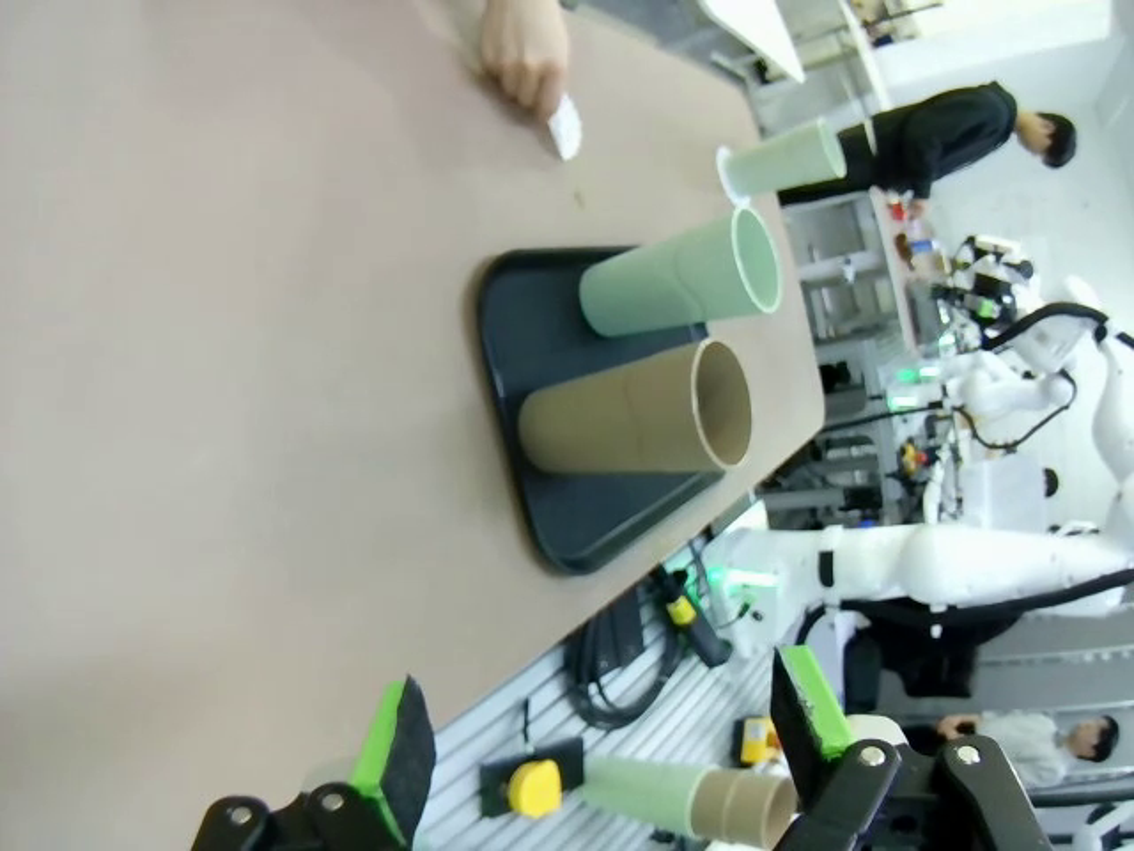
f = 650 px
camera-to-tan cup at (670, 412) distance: 15.1 inches.
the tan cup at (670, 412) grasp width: 2.8 inches.
